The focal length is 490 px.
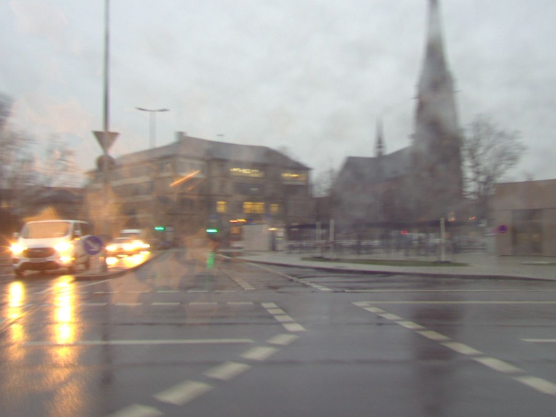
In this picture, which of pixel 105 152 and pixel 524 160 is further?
pixel 524 160

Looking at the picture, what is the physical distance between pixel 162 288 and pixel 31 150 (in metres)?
63.3

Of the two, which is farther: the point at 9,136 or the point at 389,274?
the point at 9,136

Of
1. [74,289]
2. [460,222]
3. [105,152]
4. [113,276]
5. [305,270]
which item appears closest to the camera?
[74,289]

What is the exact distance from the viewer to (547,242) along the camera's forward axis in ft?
92.9

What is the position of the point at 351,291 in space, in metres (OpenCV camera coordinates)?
(1.73, 1.89, 11.24)

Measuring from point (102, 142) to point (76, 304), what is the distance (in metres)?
5.27

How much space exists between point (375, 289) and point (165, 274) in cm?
830

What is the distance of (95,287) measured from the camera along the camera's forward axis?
40.8 ft

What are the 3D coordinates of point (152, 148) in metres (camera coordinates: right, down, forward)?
(-10.84, -5.09, 43.00)

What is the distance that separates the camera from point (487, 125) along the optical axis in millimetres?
72714

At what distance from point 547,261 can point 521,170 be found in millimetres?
6926

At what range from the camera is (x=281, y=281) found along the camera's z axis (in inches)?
534

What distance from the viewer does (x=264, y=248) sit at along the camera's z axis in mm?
51099

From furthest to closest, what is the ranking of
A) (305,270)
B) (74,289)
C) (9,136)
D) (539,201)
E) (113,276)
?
(9,136) → (539,201) → (305,270) → (113,276) → (74,289)

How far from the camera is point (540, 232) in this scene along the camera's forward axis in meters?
28.9

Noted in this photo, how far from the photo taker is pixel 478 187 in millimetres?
78052

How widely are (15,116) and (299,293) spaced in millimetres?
67283

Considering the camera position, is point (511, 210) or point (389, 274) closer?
point (389, 274)

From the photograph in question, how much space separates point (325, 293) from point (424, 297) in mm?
2164

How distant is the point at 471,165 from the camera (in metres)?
77.0

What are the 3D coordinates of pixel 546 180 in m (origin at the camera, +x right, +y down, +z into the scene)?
(16.18, -1.61, 28.42)

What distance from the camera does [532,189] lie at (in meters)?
28.9
